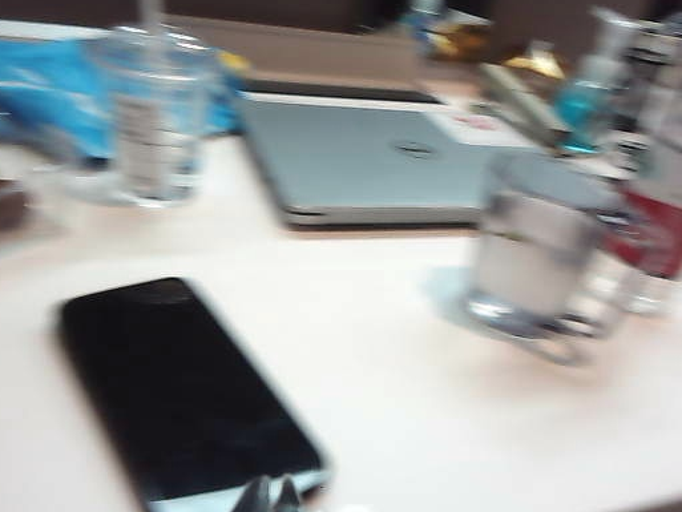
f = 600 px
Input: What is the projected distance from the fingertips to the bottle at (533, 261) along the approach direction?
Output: Roughly 25.9 centimetres
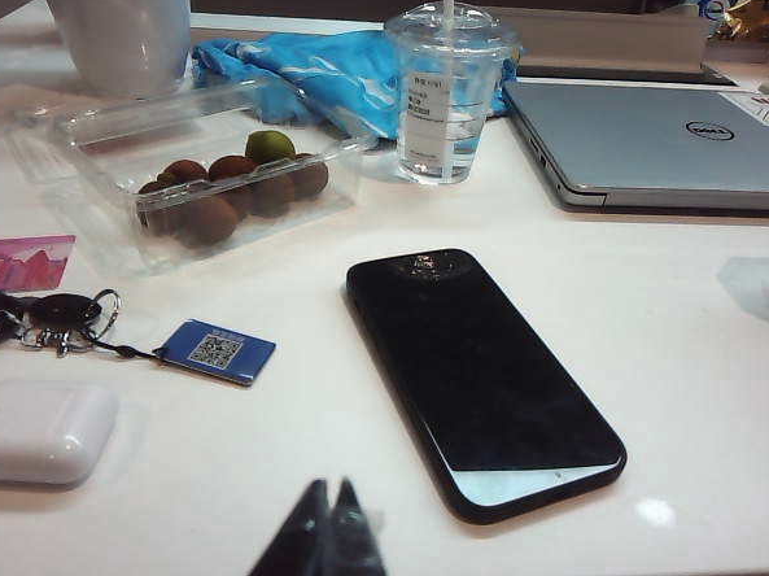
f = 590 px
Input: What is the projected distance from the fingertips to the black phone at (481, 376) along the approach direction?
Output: Roughly 15.5 centimetres
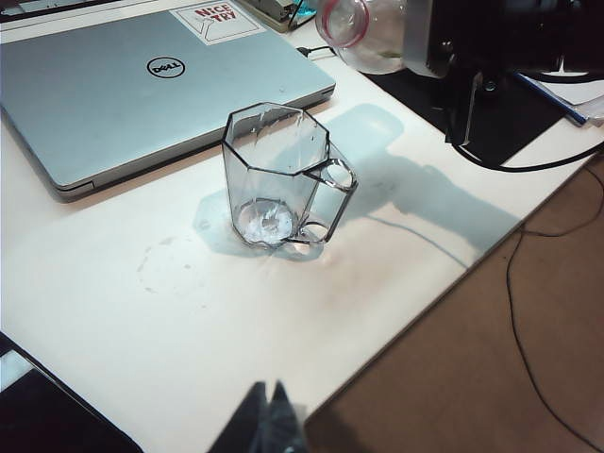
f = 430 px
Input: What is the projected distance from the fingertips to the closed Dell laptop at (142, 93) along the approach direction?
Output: Roughly 38.7 centimetres
